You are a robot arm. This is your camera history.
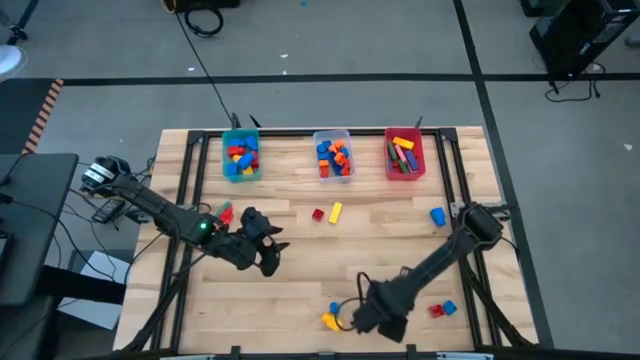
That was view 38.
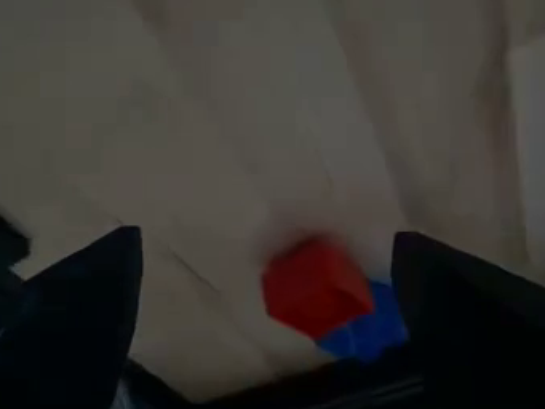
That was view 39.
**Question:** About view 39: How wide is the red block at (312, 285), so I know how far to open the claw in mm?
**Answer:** 41 mm.

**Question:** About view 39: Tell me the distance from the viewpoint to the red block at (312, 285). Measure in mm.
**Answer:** 202 mm.

